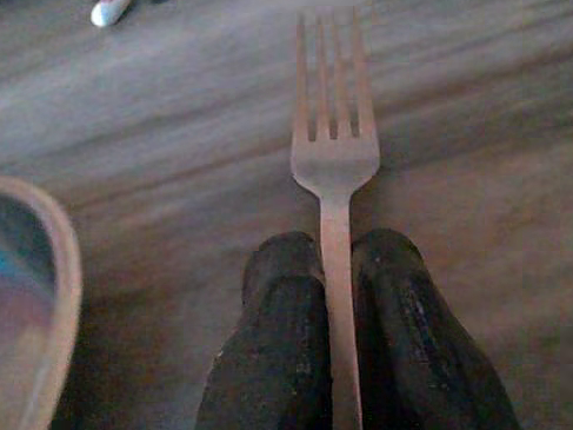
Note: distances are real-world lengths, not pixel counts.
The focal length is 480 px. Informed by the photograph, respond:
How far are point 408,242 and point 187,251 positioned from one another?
0.202ft

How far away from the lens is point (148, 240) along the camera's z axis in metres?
0.139

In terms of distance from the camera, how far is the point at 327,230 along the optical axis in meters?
0.117

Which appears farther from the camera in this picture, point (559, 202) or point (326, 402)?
point (559, 202)

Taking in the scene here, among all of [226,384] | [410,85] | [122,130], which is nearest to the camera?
[226,384]

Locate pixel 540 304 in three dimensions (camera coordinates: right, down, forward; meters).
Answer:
(0.051, 0.018, 0.095)

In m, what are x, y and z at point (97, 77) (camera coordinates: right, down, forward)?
(-0.089, -0.065, 0.227)

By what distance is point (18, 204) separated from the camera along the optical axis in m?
0.117

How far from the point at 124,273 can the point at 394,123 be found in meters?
0.089

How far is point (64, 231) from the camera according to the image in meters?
0.105

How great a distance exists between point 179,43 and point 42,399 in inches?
7.32

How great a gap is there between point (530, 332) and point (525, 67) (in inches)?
3.56

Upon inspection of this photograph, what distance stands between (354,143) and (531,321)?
6.8cm

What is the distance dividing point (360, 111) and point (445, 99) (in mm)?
26

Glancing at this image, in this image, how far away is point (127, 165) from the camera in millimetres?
170

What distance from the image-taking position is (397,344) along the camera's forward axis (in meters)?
0.066

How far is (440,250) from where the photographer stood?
10.9cm

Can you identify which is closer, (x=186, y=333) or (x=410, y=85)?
(x=186, y=333)

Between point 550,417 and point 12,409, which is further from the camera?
point 12,409

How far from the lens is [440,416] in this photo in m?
0.057

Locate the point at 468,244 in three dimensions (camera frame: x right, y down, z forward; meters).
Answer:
(0.042, 0.007, 0.108)

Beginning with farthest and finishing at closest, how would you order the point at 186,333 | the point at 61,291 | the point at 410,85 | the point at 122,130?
the point at 122,130 → the point at 410,85 → the point at 186,333 → the point at 61,291

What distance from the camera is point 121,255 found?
139 mm
